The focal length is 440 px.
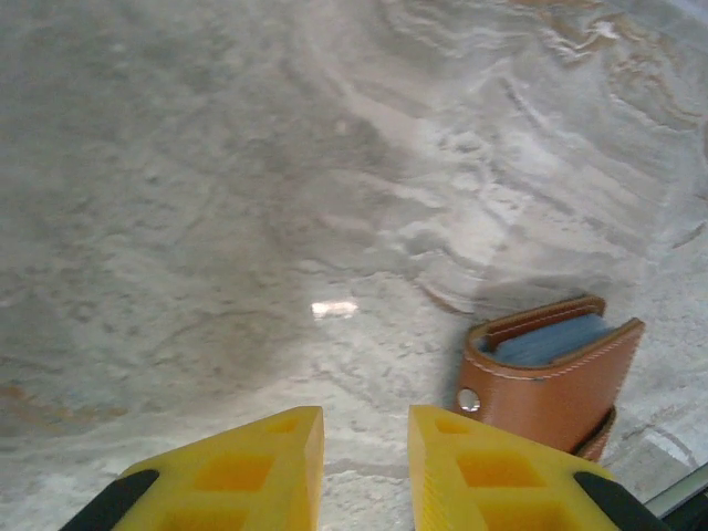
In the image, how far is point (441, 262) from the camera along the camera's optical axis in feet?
0.387

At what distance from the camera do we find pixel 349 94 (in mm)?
88

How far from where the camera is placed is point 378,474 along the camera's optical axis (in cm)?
13.7

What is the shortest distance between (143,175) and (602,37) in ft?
0.401

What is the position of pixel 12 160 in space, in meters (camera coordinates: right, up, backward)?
(-0.052, 0.016, -0.065)

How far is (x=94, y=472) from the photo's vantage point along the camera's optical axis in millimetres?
89

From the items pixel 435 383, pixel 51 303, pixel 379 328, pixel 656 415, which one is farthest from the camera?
pixel 656 415

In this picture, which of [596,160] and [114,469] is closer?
[114,469]

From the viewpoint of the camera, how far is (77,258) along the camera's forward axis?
0.074 metres

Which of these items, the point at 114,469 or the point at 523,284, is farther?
the point at 523,284

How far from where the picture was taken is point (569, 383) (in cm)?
12.7

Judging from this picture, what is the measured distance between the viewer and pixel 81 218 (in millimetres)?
72

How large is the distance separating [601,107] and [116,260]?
0.134 m

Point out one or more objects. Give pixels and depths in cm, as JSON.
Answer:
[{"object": "covers", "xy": [553, 382], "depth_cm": 12.1}]

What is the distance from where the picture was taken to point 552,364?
122 mm

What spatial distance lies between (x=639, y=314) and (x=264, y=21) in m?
0.192

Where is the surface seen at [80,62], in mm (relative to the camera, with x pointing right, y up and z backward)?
(-42, 31, -65)

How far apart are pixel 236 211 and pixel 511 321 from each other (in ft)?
0.306
